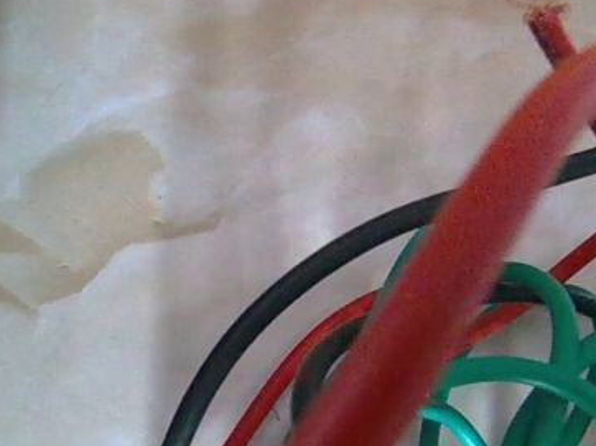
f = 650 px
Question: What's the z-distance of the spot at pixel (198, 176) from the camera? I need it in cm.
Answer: Roughly 12.1 centimetres.

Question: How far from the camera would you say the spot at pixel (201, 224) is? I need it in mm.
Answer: Roughly 117 millimetres.

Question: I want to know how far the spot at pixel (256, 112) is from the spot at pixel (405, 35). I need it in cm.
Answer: Roughly 3.8 centimetres.

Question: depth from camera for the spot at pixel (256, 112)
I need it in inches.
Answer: Roughly 5.0 inches.

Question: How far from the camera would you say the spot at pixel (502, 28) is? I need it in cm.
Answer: Roughly 14.7 centimetres.

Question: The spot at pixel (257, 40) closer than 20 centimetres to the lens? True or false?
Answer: True.

